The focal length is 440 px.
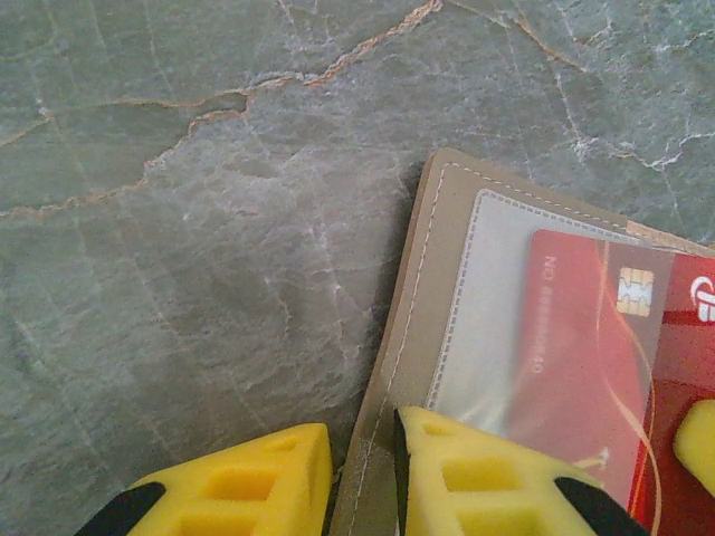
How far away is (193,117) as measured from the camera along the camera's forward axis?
89 millimetres

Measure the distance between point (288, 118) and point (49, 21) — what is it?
1.87 inches

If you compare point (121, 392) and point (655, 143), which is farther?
point (655, 143)

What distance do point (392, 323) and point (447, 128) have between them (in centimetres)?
4.7

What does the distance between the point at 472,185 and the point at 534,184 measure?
0.02m

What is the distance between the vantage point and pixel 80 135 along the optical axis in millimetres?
83

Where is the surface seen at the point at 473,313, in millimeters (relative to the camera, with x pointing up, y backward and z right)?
(-10, -99, 27)

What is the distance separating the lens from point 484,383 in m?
0.10

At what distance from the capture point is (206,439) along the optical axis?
0.290ft

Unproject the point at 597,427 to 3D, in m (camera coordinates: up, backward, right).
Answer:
(-0.038, -0.105, 0.059)

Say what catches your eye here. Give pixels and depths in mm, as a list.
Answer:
- grey tabletop (201,222): 89 mm
- tan leather card holder (447,279): 98 mm

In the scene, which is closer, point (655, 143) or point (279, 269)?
point (279, 269)

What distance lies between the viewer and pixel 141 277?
8.6 cm

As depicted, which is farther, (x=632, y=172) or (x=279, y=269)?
(x=632, y=172)

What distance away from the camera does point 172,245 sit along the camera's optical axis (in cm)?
8.7

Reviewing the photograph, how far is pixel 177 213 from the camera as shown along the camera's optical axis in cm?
8.8

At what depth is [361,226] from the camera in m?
0.10

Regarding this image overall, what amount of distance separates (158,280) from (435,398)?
6.3 cm
